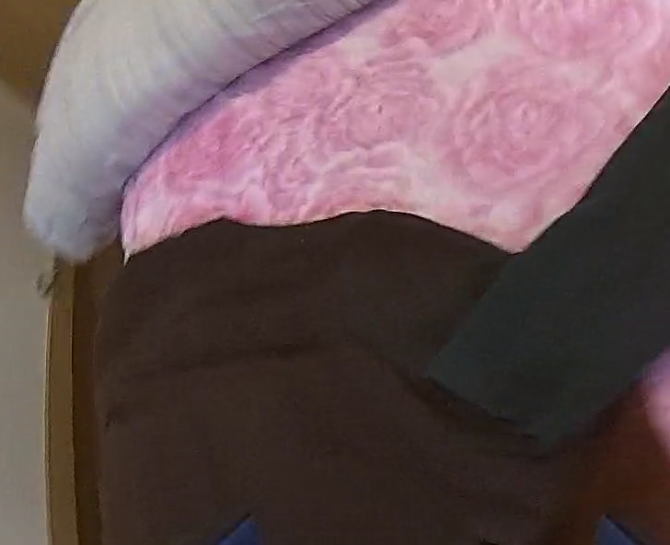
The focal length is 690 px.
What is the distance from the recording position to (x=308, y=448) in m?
0.38

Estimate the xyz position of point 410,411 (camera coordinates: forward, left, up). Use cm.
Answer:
(36.2, -4.0, -7.4)

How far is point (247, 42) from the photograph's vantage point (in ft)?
2.19

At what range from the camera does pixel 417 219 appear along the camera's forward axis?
18.31 inches

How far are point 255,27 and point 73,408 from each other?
1197 millimetres

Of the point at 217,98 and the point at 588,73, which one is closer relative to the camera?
the point at 588,73

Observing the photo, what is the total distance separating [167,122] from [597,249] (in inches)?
19.74

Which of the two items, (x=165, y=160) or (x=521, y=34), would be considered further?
(x=165, y=160)

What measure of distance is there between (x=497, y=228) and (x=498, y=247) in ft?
0.09

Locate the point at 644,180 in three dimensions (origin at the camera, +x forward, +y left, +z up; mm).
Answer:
(377, -180, 58)

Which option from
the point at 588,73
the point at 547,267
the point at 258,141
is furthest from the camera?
the point at 258,141

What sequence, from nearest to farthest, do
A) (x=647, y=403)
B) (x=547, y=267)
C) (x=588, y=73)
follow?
1. (x=647, y=403)
2. (x=547, y=267)
3. (x=588, y=73)

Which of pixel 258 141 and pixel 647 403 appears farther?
pixel 258 141

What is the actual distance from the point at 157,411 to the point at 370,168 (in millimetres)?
245

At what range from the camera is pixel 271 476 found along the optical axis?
37.0 cm

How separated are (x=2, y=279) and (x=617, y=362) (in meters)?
1.62

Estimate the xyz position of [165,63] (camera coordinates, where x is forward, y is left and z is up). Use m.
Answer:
(0.680, 0.178, 0.218)

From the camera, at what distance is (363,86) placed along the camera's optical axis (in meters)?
0.61

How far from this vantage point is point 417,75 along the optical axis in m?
0.58

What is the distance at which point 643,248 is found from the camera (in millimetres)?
349

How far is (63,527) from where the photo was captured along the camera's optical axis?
1.33m

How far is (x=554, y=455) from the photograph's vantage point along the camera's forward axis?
1.000 feet

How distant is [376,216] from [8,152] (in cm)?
175.2
